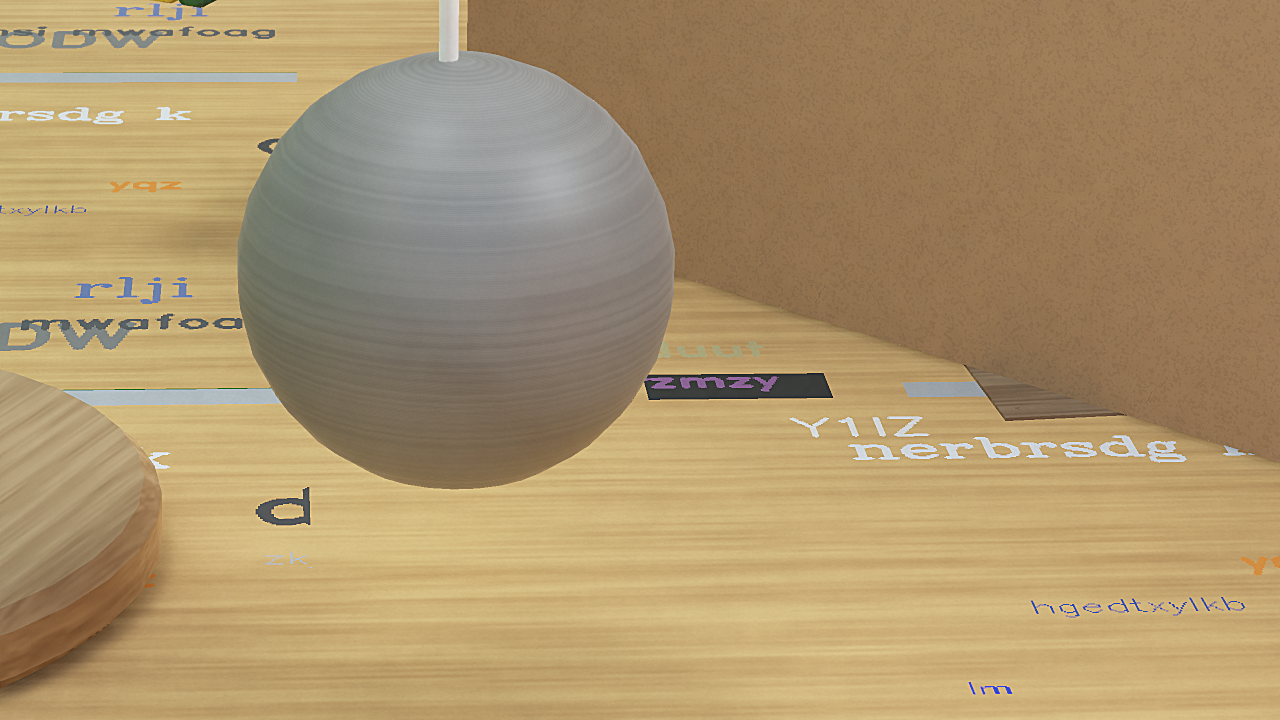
the ball at (455,270) depth from viewpoint (cm) ... 49.4
further back: point (392,187) or point (59,379) ... point (59,379)
range to point (828,67) (cm) ... 70.2
point (709,248) camera distance (cm) ... 73.5
point (1191,209) distance from lens (cm) ... 65.6
3D dist the ball at (455,270) to point (828,67) (cm) ... 22.3
